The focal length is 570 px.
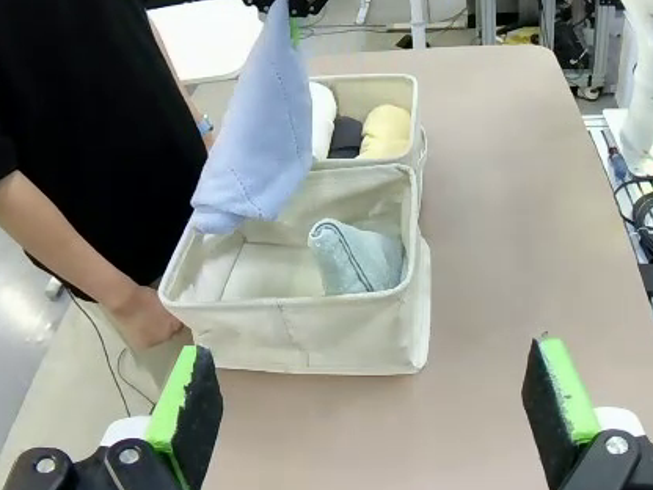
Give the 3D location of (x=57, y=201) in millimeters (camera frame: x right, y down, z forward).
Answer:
(-365, -53, 712)

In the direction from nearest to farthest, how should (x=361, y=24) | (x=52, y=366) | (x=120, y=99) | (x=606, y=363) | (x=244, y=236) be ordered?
(x=606, y=363) < (x=120, y=99) < (x=244, y=236) < (x=52, y=366) < (x=361, y=24)

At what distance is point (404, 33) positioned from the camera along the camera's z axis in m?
3.29

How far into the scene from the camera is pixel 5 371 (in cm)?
187.2

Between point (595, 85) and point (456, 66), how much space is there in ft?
5.49

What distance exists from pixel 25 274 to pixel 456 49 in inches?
78.90

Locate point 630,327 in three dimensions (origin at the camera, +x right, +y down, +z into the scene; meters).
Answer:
(0.363, 0.105, 0.614)

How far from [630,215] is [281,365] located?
693mm

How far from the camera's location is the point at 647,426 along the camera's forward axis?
521 mm

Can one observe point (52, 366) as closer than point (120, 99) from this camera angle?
No

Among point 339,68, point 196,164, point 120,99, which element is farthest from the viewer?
point 339,68

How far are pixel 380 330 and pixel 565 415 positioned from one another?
47.5cm

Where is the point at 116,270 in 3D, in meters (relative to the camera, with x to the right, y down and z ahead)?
(-0.304, 0.041, 0.790)

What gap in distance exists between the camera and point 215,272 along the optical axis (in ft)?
2.49

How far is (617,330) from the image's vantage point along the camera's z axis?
0.61m

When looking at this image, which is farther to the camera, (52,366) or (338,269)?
(52,366)

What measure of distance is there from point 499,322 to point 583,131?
443 mm

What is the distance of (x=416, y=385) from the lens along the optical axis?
0.62 m

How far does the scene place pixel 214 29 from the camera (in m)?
1.51

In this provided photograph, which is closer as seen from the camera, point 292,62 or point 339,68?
point 292,62

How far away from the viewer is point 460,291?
2.296ft

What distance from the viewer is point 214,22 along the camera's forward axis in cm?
155.3

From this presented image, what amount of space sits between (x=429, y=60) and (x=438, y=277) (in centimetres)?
61.1
